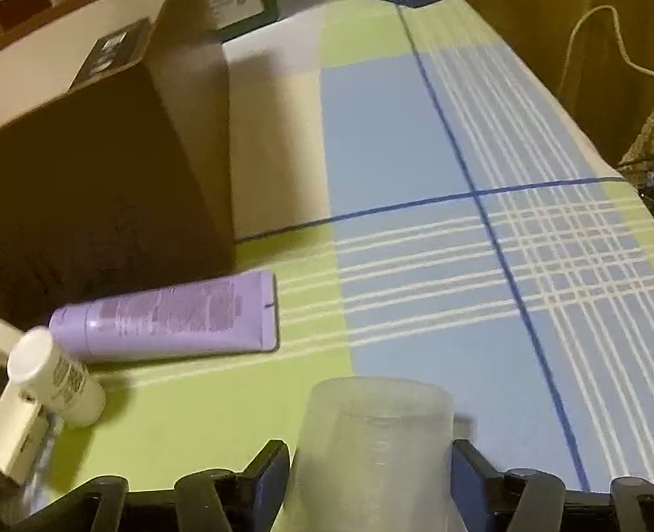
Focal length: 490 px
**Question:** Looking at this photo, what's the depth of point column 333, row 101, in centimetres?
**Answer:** 33.2 cm.

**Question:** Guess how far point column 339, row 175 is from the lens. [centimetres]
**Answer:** 27.7 cm.

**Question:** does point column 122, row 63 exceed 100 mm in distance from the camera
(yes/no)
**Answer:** Yes.

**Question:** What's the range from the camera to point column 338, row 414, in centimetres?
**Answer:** 13.3 cm.

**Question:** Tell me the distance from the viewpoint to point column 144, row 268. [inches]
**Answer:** 9.0 in.

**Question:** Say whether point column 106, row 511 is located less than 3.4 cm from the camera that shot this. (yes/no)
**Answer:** No.

